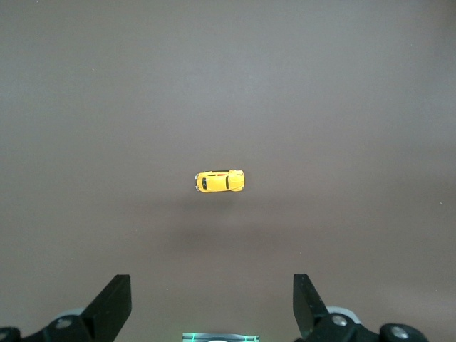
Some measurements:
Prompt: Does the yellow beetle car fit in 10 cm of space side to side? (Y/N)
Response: Y

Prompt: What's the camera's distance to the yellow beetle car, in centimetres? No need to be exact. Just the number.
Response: 60

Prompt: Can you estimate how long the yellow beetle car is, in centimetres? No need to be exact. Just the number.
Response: 10

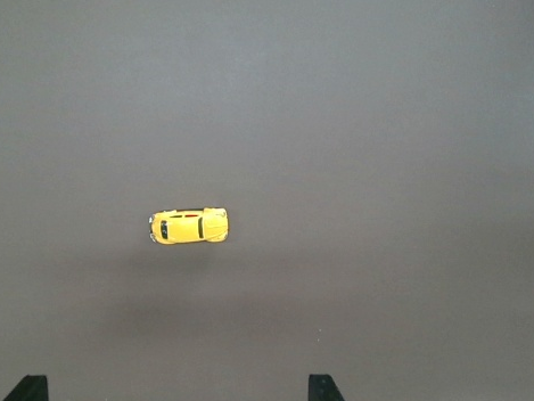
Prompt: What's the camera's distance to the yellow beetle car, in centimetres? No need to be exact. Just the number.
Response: 60

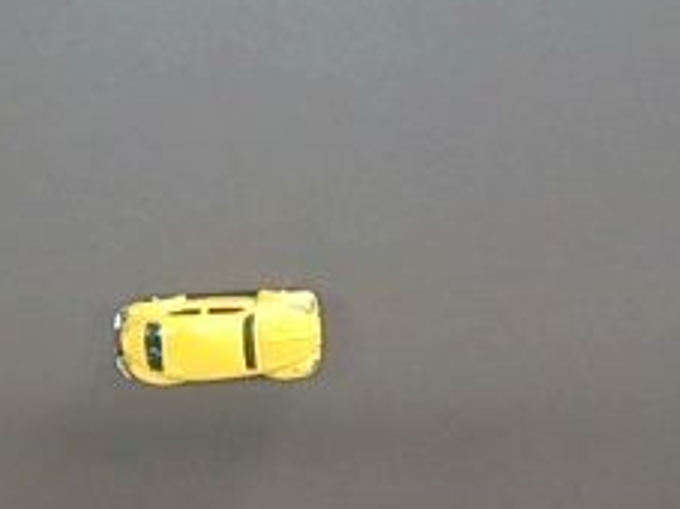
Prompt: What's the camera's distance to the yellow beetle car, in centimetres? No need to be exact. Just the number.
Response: 60

